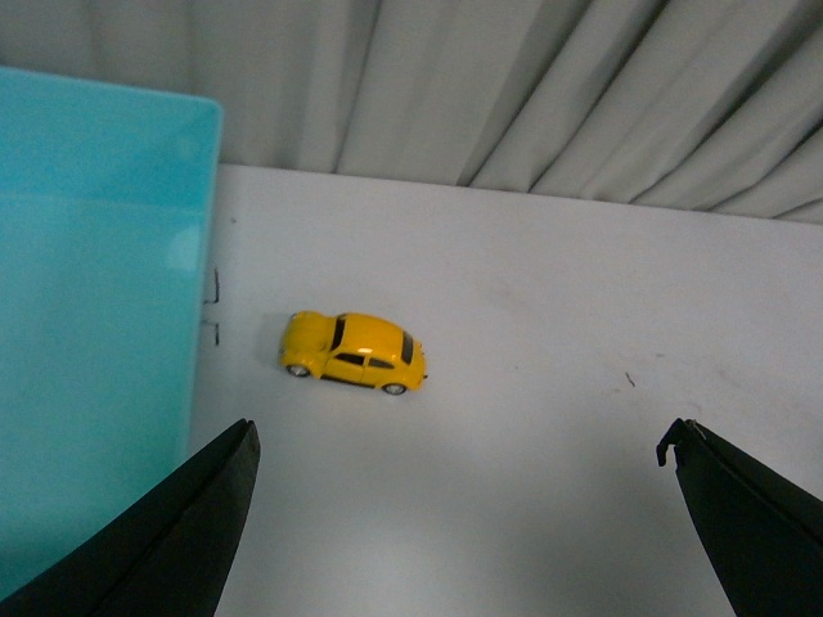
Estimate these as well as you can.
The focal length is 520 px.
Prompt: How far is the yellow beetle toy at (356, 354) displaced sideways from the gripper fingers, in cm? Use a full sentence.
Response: Relative to the jaws, the side-to-side position of the yellow beetle toy at (356, 354) is 4.5cm to the left.

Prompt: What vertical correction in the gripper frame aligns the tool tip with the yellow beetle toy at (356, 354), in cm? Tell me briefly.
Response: You'd move 12.5cm down.

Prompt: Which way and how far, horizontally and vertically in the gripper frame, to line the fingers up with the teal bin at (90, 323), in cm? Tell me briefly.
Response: Move the gripper 22.2cm to the left and 10.5cm down.

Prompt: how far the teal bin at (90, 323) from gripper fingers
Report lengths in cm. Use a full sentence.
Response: The distance separating the teal bin at (90, 323) from the fingertips is 32.6cm.

